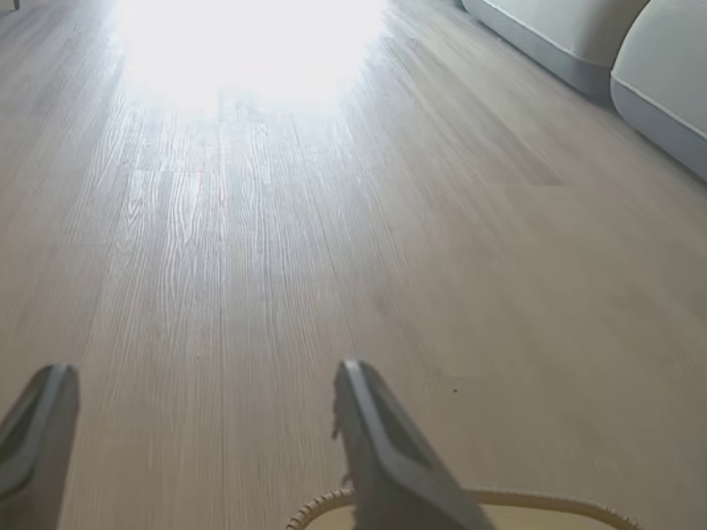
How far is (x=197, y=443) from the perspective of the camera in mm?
717

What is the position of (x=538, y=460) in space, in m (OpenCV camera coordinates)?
(0.210, 0.228, 0.788)

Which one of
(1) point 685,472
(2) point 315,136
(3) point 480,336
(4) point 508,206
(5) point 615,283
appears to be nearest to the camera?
(1) point 685,472

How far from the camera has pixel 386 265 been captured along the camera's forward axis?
43.52 inches

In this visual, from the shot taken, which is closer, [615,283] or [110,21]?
[615,283]

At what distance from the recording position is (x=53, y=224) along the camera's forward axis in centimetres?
107.1

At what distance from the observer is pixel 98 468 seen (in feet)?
2.172

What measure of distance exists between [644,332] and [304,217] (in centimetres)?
57.5

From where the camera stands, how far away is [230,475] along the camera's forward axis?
0.690m

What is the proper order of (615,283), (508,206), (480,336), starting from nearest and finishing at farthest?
(480,336) < (615,283) < (508,206)

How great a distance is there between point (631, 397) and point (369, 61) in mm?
1488

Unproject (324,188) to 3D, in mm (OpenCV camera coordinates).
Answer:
(-63, -152, 1320)

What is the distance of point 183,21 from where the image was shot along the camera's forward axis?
2.332 m

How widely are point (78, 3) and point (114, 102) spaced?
1149 mm

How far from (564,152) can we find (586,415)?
90.2 cm

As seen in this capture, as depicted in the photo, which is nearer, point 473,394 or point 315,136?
point 473,394

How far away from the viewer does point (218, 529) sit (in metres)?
0.629

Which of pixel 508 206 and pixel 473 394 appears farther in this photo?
pixel 508 206

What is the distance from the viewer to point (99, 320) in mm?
873

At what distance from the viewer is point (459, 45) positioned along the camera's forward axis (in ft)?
7.773

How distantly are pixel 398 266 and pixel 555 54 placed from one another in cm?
120.8

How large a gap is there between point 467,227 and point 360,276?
0.930 feet

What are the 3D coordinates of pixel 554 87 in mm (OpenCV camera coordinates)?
(568, -512, 2053)
